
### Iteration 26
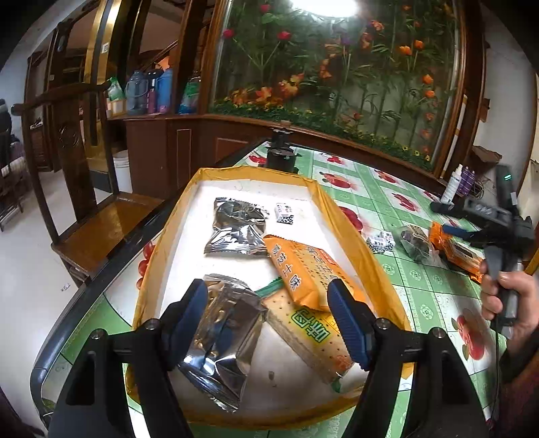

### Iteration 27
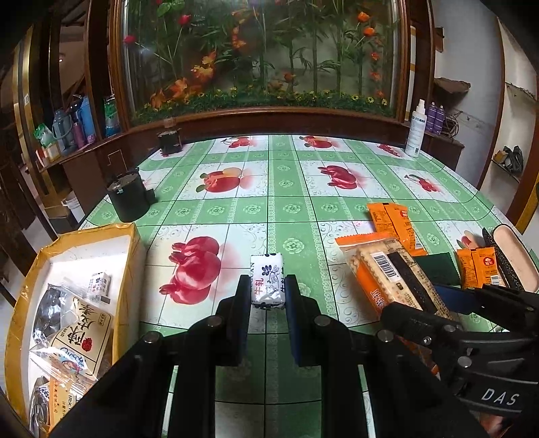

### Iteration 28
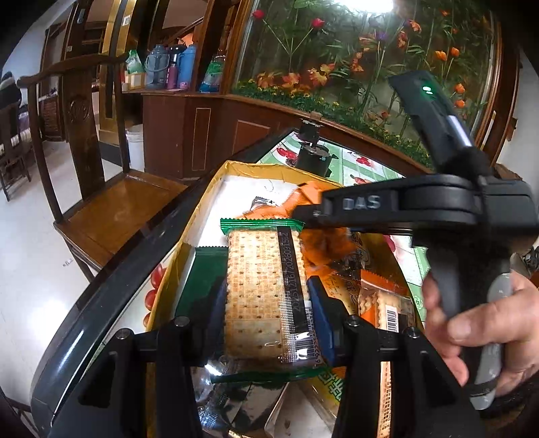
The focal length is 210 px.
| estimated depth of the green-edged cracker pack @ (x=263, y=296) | 11 centimetres. |
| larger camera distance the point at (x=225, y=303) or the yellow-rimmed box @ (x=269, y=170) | The yellow-rimmed box @ (x=269, y=170). |
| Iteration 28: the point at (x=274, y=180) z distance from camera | 27 centimetres. |
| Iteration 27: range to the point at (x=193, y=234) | 24 centimetres. |
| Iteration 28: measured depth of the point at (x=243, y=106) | 118 centimetres. |
